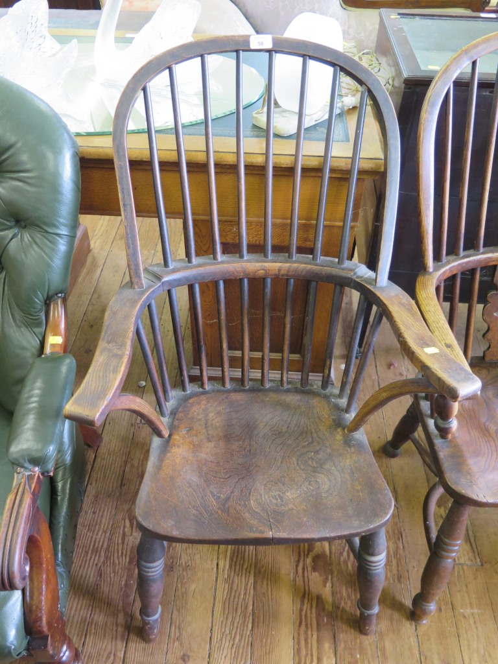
The 3D distance between the chair seat @ column 260, row 471 and the chair arm rest @ column 110, row 357 comes to 0.4 meters.
Measured from the camera, the green leather cushion @ column 40, row 412 is 1.5 meters away.
In this image, the depth of pixel column 104, row 135 is roughly 1.9 meters.
The camera sees the chair seat @ column 260, row 471 at a depth of 1.6 meters.
The estimated depth of the wooden table from the camera is 1.9 meters.
The windsor chair @ column 246, row 417 sits 1.7 meters from the camera.
